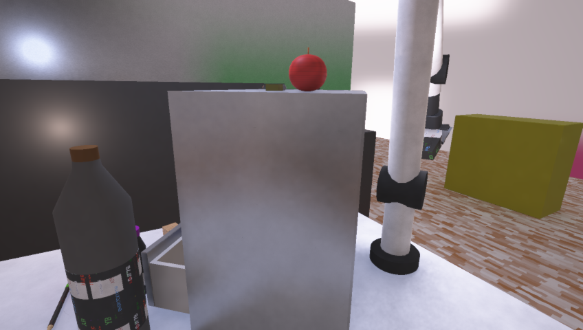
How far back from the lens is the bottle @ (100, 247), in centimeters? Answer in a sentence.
The range from the camera to the bottle @ (100, 247) is 36.4 cm.

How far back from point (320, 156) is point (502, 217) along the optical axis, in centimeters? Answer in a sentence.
The additional distance from the camera to point (502, 217), beyond point (320, 156), is 202.1 cm.

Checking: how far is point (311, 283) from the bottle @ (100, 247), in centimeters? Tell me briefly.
distance from point (311, 283) to the bottle @ (100, 247) is roughly 27.7 cm

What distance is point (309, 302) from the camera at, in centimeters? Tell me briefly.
The camera's distance to point (309, 302) comes out to 40.3 cm.

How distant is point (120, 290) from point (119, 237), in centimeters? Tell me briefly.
The Euclidean distance from point (119, 237) to point (120, 290) measures 7.6 cm.

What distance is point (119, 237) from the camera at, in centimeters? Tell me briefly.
The distance from the camera to point (119, 237) is 37.9 cm.

